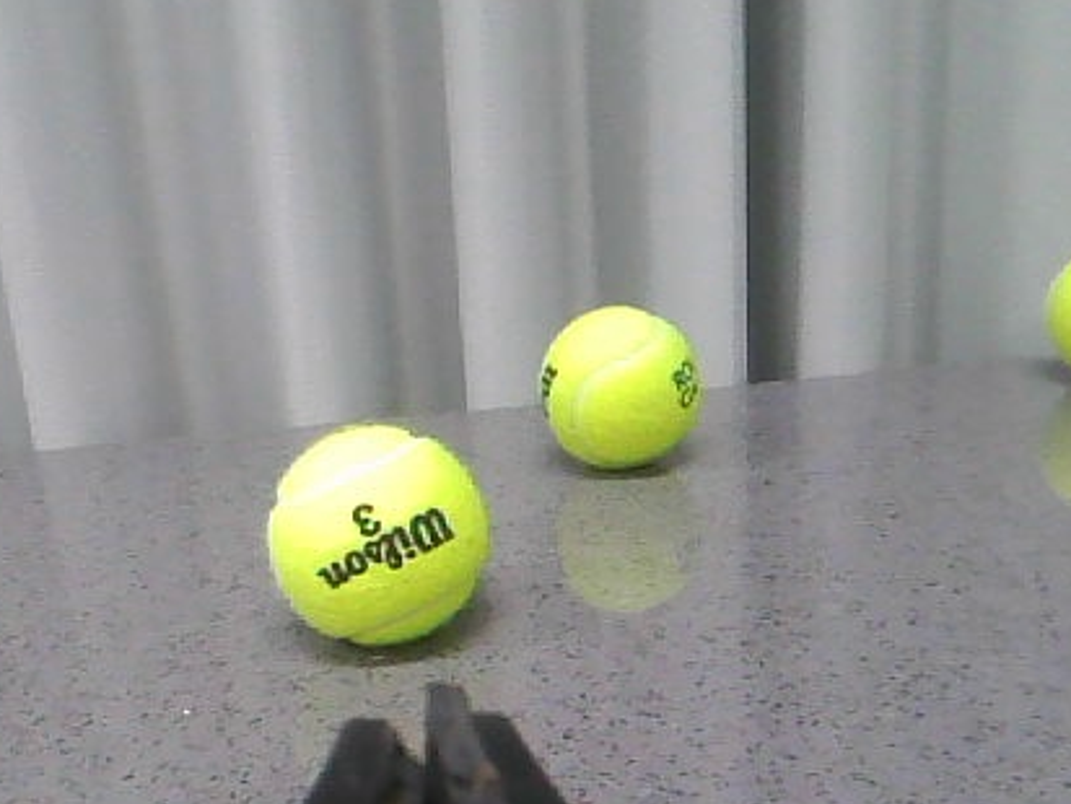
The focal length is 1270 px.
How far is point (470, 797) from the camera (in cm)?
10.1
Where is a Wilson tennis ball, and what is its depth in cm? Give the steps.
Pixel: (621, 372)
Edge pixels: (540, 387), (701, 387)
Size in the image = 701 - 540 = 161 px
Physical size: about 6.6 cm
Depth = focal length * physical size / size in the image = 1270 * 6.6 / 161 = 52.1 cm
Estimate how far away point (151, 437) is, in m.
0.68
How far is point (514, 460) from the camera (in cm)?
57.8
